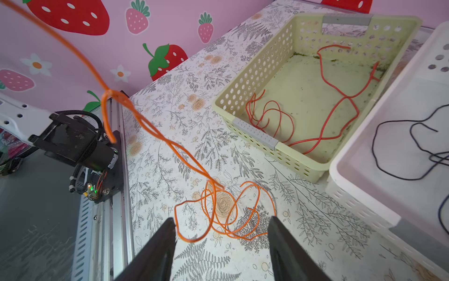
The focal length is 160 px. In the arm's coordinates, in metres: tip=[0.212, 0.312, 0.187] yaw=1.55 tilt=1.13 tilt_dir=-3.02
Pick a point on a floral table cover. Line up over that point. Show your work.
Floral table cover: pixel (349, 251)
Where the gripper would land: (255, 247)
Error right in the image ≈ 0.117 m
Error up in the image ≈ -0.008 m
Image right, in the arm's axes = (cos(yaw), sin(yaw)) = (cos(1.55), sin(1.55)) = (0.021, 1.000)
Image up, in the arm's axes = (-sin(yaw), cos(yaw)) = (-1.000, 0.021)
Move = error right × image right + error up × image up = 0.117 × (0.021, 1.000) + (-0.008) × (-1.000, 0.021) = (0.010, 0.117) m
New position = tip + move = (0.212, 0.312) + (0.010, 0.117) = (0.222, 0.429) m
Length of the move = √(0.010² + 0.117²) = 0.117 m
Already lined up (within 0.02 m)? 0.117 ≥ 0.02, so no
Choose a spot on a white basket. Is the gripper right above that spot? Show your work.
White basket: pixel (395, 204)
Where the gripper would land: (255, 247)
Error right in the image ≈ 0.186 m
Error up in the image ≈ 0.038 m
Image right, in the arm's axes = (cos(yaw), sin(yaw)) = (cos(1.55), sin(1.55)) = (0.021, 1.000)
Image up, in the arm's axes = (-sin(yaw), cos(yaw)) = (-1.000, 0.021)
Move = error right × image right + error up × image up = 0.186 × (0.021, 1.000) + 0.038 × (-1.000, 0.021) = (-0.034, 0.187) m
New position = tip + move = (0.212, 0.312) + (-0.034, 0.187) = (0.178, 0.499) m
Length of the move = √((-0.034)² + 0.187²) = 0.190 m
Lined up (within 0.02 m)? 0.190 ≥ 0.02, so no
